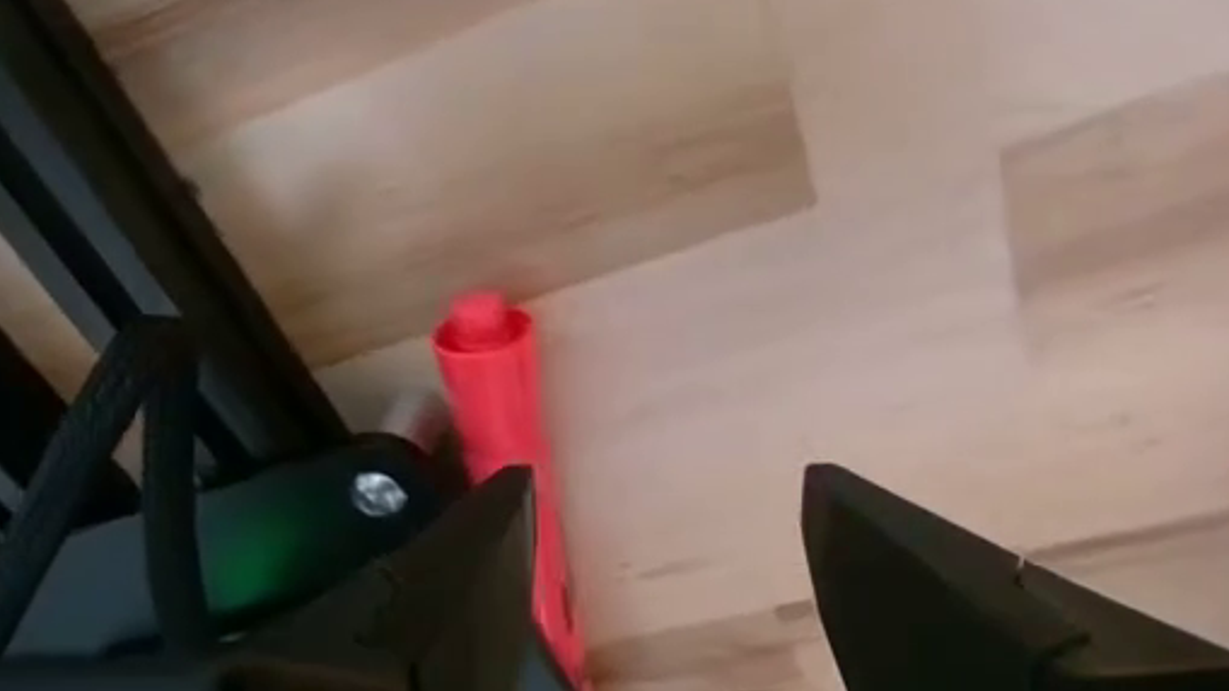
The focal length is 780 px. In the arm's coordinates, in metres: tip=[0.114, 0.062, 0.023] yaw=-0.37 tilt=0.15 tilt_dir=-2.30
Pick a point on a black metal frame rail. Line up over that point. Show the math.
Black metal frame rail: at (44, 218)
Going straight down, the gripper lands at: (671, 357)
Error right in the image: about -0.099 m
Error up in the image: about 0.032 m
Image right, in the arm's axes = (cos(yaw), sin(yaw)) = (cos(-0.37), sin(-0.37)) = (0.932, -0.362)
Image up, in the arm's axes = (-sin(yaw), cos(yaw)) = (0.362, 0.932)
Move = error right * image right + error up * image up = -0.099 * (0.932, -0.362) + 0.032 * (0.362, 0.932) = (-0.081, 0.066) m
Target = tip + move = (0.114, 0.062) + (-0.081, 0.066) = (0.033, 0.128) m
Distance to move = sqrt((-0.081)^2 + 0.066^2) = 0.104 m
Lined up to begin with (within 0.02 m)? 0.104 >= 0.02, so no
